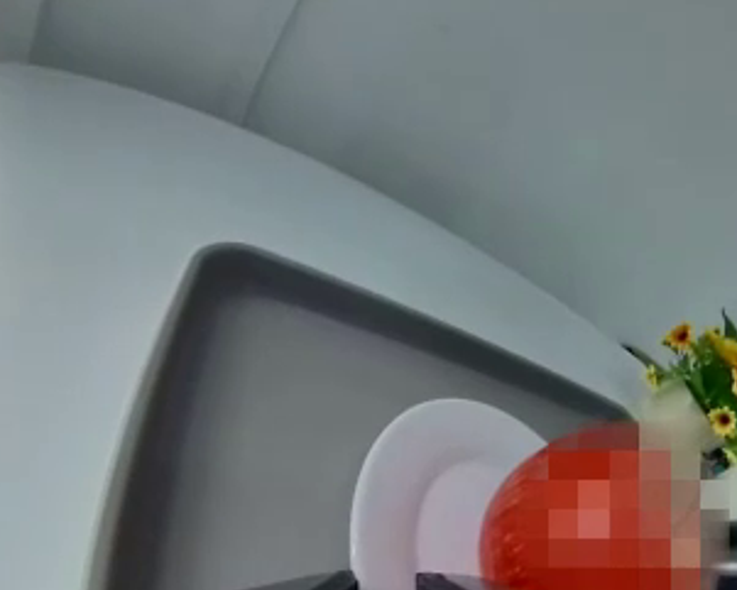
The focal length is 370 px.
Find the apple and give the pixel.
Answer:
(593,525)

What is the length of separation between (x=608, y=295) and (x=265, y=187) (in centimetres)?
79.6

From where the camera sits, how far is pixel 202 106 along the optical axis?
1.463 feet

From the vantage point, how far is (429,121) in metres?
0.51

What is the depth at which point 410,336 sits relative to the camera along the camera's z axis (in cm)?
20.9

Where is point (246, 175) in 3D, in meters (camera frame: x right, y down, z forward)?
(-0.102, -0.104, 0.314)

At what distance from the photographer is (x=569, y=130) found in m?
0.54

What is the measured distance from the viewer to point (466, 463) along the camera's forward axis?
12.9 centimetres

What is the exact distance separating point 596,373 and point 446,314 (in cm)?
26.8

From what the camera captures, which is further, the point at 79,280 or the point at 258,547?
the point at 79,280

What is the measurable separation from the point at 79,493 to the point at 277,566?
6.6cm

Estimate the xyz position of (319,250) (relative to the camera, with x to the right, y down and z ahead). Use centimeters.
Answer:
(-3.5, -3.2, 27.3)

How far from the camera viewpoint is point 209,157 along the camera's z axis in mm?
310

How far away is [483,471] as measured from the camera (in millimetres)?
130

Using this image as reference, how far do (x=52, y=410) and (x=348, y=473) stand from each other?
109 millimetres

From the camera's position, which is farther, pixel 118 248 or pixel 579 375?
pixel 579 375

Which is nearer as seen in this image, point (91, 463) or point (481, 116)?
point (91, 463)

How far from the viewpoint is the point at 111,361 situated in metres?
0.13
